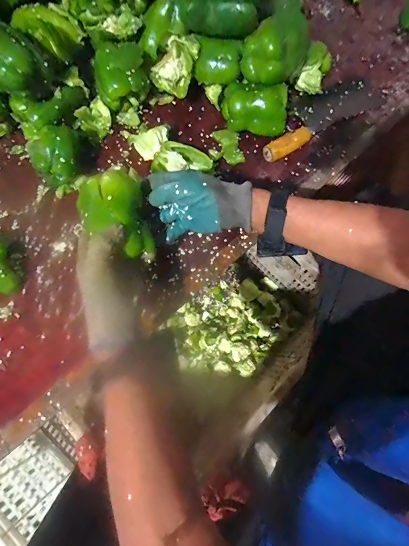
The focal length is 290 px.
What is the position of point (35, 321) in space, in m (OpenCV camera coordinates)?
(-0.255, 0.073, 0.442)

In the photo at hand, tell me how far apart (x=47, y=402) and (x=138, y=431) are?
0.638 ft

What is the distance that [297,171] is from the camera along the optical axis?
19.92 inches

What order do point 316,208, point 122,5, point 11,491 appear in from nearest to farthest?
point 316,208 < point 122,5 < point 11,491

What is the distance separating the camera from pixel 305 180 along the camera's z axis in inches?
20.03

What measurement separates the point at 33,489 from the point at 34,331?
36.2 cm

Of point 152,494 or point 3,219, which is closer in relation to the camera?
point 152,494

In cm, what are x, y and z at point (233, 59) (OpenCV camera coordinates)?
(4.7, -34.2, 46.8)

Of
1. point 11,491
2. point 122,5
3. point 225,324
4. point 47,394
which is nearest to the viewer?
point 47,394

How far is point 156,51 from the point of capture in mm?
480

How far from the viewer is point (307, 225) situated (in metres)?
0.340

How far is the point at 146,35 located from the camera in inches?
18.73

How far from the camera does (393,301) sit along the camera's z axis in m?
0.361

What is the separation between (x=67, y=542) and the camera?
46.6cm

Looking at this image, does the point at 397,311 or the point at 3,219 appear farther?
the point at 3,219

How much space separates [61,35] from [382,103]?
0.557 meters

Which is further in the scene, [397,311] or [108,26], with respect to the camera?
[108,26]

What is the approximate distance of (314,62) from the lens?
48.2cm

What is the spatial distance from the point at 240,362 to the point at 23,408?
16.90 inches

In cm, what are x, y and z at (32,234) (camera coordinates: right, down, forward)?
(-28.0, -6.2, 47.7)

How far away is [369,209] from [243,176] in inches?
9.33

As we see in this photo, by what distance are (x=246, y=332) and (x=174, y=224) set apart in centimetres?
41.6

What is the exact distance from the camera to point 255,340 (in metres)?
0.719
